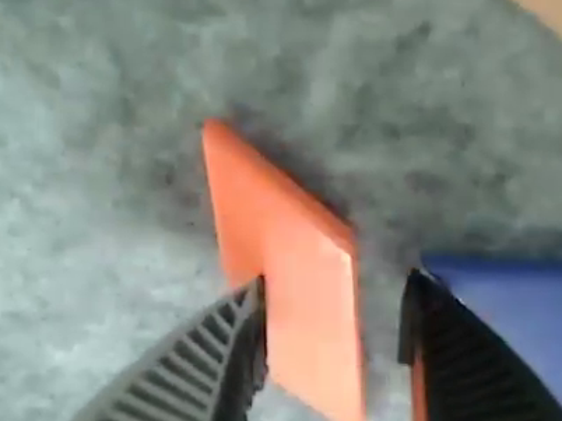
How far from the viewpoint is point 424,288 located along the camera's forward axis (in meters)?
0.115

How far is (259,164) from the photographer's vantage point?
0.113 metres

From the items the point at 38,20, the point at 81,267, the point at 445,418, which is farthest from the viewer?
the point at 81,267

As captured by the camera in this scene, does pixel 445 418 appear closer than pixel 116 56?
Yes

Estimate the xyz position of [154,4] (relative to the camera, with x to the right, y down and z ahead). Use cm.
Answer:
(-2.1, -3.4, 10.7)

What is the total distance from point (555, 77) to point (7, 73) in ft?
0.313

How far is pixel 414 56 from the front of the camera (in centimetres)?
10.8

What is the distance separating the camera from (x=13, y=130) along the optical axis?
0.386 ft

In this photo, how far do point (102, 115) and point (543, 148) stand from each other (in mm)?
80

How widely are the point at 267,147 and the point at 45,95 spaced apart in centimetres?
3.9

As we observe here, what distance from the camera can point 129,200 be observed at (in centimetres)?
12.3

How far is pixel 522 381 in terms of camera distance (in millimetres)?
92

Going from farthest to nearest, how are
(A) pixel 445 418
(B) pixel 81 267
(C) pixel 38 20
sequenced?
(B) pixel 81 267 > (C) pixel 38 20 > (A) pixel 445 418

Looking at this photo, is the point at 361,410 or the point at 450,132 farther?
the point at 361,410

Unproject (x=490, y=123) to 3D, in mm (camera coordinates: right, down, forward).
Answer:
(38, -16, 113)

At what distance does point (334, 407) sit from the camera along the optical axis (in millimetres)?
135

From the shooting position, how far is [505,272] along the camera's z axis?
119 millimetres

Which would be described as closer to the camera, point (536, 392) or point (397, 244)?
point (536, 392)

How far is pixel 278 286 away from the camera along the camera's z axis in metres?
0.122

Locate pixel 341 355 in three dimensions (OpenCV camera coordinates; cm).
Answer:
(1.2, 2.9, 12.5)

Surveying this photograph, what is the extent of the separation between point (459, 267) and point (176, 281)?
0.057 metres

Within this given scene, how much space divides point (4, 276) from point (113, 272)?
0.83 inches

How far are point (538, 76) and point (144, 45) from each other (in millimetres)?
69
